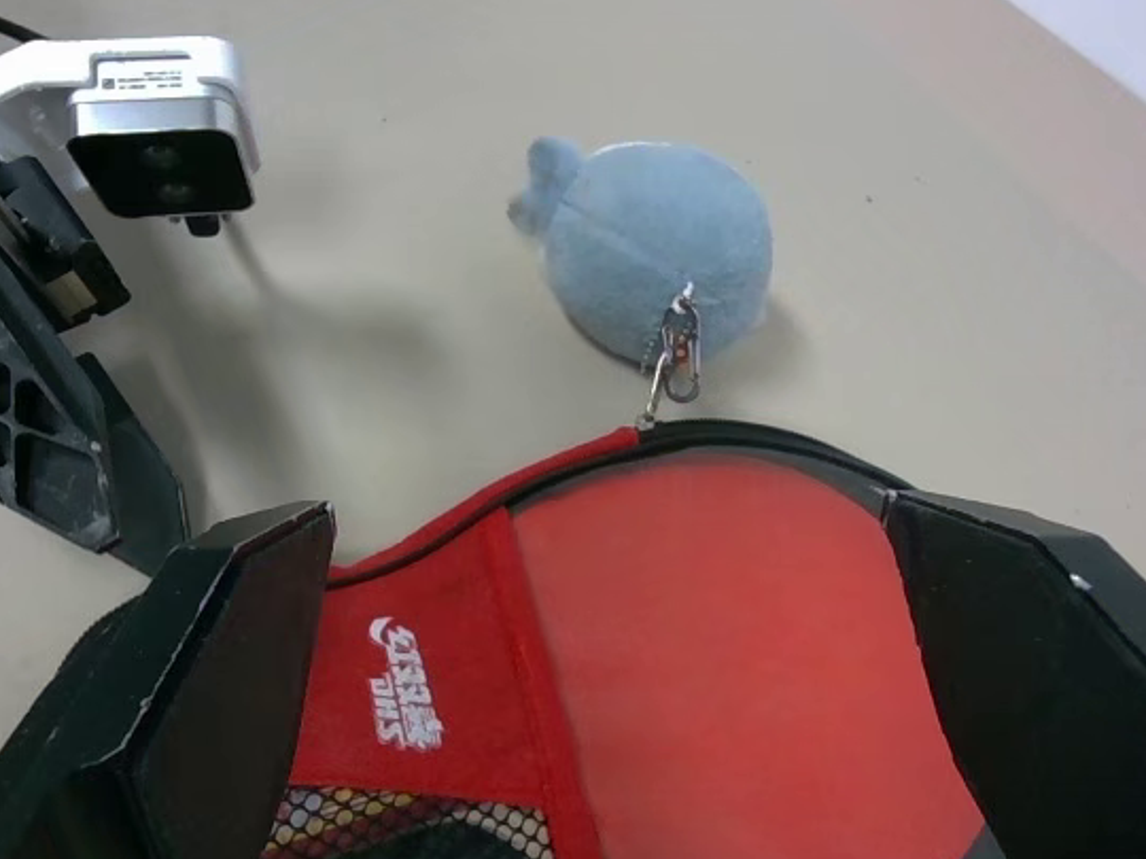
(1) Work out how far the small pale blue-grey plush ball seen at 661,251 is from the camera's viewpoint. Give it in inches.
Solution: About 9.6in.
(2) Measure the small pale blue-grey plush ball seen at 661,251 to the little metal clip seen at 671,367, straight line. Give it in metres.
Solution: Somewhere around 0.037m.
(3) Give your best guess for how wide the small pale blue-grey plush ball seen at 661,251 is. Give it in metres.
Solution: Probably around 0.070m.
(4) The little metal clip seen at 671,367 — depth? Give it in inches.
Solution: Around 10.2in.
